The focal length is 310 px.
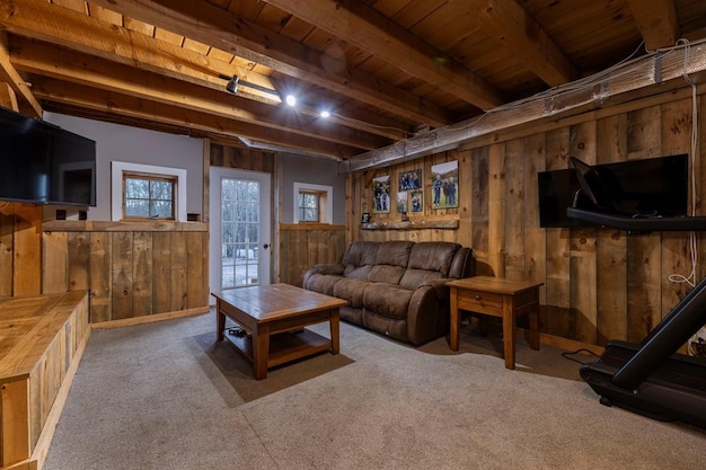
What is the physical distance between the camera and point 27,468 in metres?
1.31

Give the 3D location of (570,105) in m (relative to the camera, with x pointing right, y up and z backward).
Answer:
(1.81, 1.08, -2.55)

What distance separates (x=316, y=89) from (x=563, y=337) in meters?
3.31

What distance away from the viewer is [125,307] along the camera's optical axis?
11.5 feet

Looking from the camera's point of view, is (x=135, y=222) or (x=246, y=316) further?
(x=135, y=222)

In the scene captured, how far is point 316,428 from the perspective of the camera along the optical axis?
170 cm

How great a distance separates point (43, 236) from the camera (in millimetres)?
3131

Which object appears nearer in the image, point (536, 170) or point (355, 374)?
point (355, 374)

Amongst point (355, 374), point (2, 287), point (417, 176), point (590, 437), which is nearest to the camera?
point (590, 437)

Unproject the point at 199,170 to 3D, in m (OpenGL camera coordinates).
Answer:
(-2.05, 0.86, -4.07)

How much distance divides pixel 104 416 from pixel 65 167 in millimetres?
2323

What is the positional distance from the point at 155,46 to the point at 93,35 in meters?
0.35

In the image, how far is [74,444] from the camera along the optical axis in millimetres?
1570

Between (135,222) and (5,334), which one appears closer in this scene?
(5,334)

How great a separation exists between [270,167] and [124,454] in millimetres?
3886

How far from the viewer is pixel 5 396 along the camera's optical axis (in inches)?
49.8

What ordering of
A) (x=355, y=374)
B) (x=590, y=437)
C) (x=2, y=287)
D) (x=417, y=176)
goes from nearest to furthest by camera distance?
(x=590, y=437)
(x=355, y=374)
(x=2, y=287)
(x=417, y=176)

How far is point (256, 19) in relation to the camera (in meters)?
1.97

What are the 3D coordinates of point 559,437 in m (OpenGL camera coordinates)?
(1.09, -1.07, -1.63)

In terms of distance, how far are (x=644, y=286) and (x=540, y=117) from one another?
161 cm

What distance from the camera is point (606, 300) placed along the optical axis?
2622mm

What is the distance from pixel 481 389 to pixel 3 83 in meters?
4.32

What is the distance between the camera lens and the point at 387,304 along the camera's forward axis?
9.98ft
